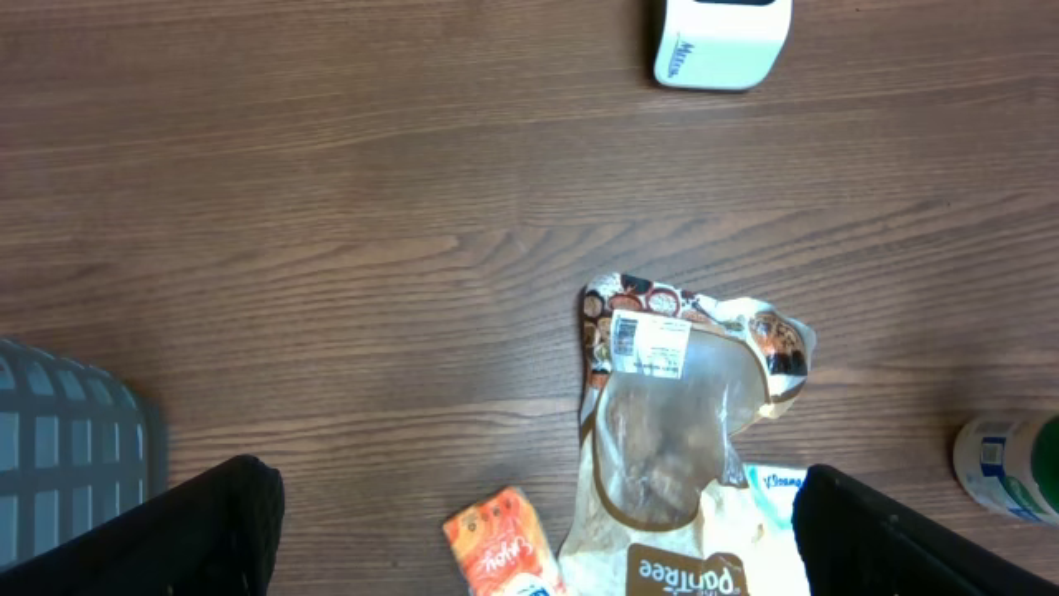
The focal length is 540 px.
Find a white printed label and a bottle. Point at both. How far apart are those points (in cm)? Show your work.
White printed label: at (649, 336), depth ~ 32.5 cm
Bottle: at (1005, 452), depth ~ 32.1 cm
Gap in the image plane ~ 22.6 cm
Depth gap = 32.5 - 32.1 = 0.4 cm
Total distance = sqrt(gap in the image plane**2 + depth gap**2) = sqrt(22.6**2 + 0.4**2) = 22.6 cm
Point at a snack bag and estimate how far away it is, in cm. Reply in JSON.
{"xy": [697, 358], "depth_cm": 31.3}
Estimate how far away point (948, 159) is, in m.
0.423
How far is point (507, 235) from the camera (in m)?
0.398
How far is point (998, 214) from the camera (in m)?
0.413
